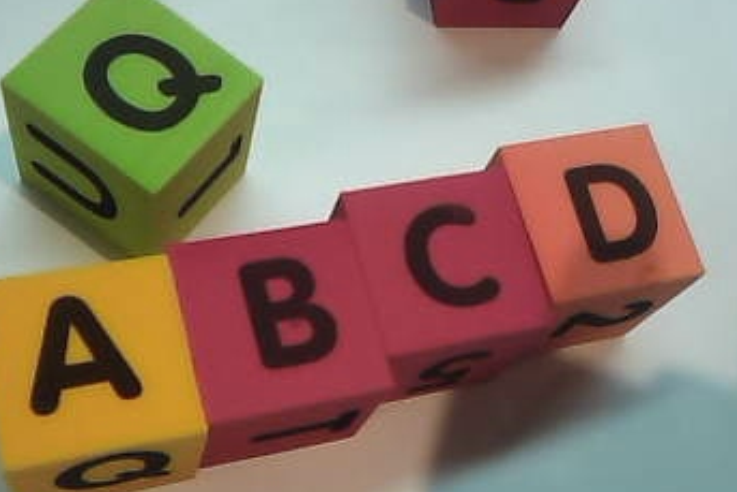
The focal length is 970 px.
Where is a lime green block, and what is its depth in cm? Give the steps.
Pixel: (132, 112)
Edge pixels: (35, 50), (225, 190)
Span in the image = sqrt((225 - 35)^2 + (190 - 50)^2) = 236 px
Actual span ≈ 6.8 cm
Distance from the camera = focal length * actual span / span in the image = 970 * 6.8 / 236 = 27.9 cm
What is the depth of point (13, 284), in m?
0.242
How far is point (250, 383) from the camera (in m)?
0.247
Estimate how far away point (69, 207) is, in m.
0.299
